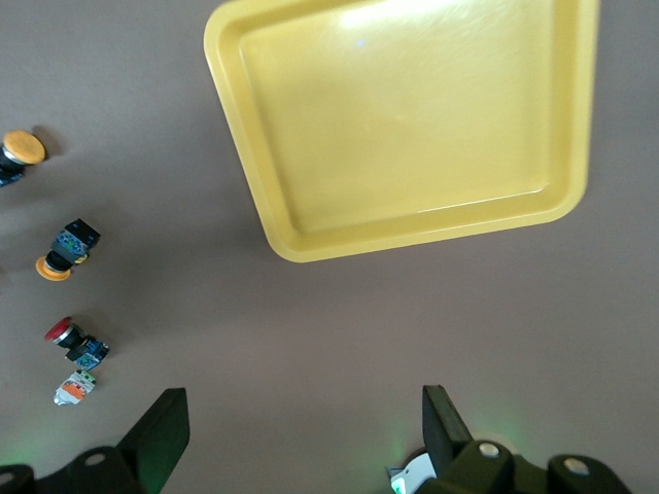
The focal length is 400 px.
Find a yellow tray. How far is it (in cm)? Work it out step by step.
Location: (394, 122)
Opposite edges: (232, 130), (589, 130)
Apparent span = 589 - 232 = 357 px
Actual span ≈ 34.0 cm
Depth = focal length * actual span / apparent span = 400 * 34.0 / 357 = 38.1 cm
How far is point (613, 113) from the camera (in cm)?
38.0
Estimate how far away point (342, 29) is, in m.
0.367
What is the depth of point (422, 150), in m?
0.413
